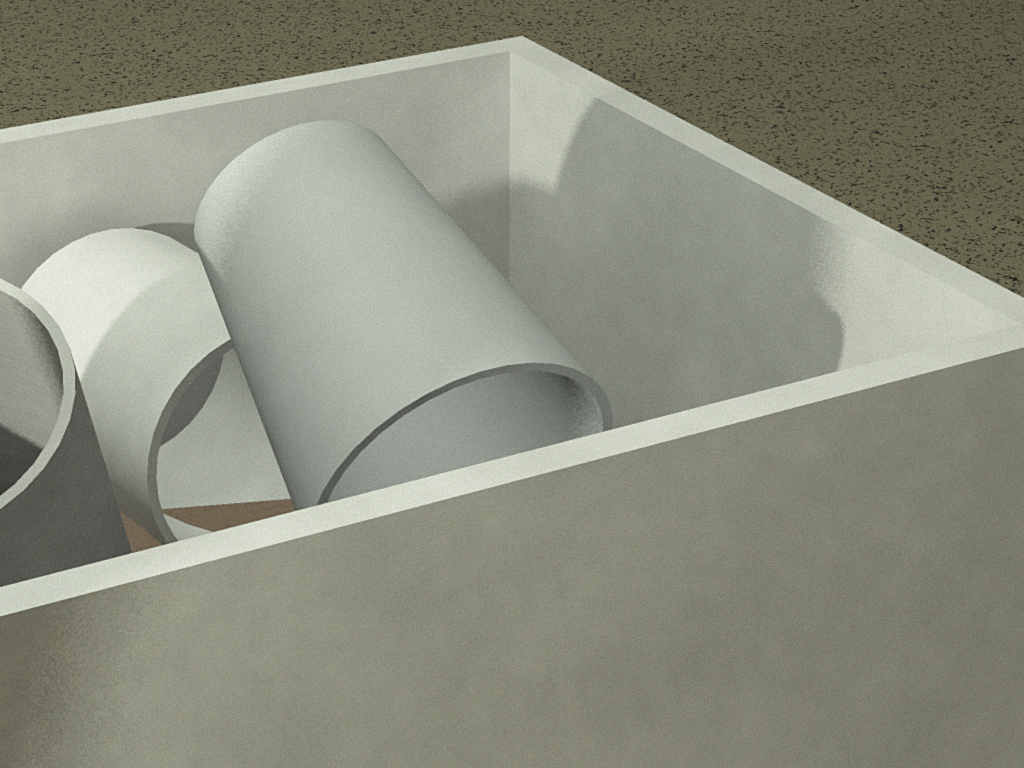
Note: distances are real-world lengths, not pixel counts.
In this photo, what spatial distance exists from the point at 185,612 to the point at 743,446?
155mm

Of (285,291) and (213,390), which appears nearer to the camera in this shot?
(285,291)

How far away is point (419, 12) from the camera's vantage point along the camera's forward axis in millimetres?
1759

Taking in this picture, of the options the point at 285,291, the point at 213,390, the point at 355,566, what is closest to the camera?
the point at 355,566

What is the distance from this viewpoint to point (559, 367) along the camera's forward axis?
732 mm

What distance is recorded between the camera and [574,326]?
986mm

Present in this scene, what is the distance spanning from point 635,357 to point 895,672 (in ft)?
0.684

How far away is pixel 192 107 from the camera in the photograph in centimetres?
93.0

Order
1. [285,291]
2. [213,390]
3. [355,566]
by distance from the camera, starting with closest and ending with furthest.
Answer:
[355,566], [285,291], [213,390]

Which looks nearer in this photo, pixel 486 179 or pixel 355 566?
pixel 355 566

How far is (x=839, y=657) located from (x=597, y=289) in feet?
0.779

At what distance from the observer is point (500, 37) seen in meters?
1.713

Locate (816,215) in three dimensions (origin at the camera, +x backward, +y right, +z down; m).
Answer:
(-0.843, 0.091, -0.050)

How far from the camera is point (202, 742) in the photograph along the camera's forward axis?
66.3 centimetres

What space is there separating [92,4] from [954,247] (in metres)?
0.630

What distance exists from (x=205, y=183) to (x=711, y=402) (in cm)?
18.4

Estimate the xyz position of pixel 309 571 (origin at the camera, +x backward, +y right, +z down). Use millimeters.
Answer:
(-661, -47, 44)

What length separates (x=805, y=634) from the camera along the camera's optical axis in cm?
75.3

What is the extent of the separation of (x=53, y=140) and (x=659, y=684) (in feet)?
0.981

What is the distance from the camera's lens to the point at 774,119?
1.579 meters

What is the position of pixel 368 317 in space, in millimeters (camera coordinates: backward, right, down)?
(-736, -37, -17)

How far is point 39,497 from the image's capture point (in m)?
0.694
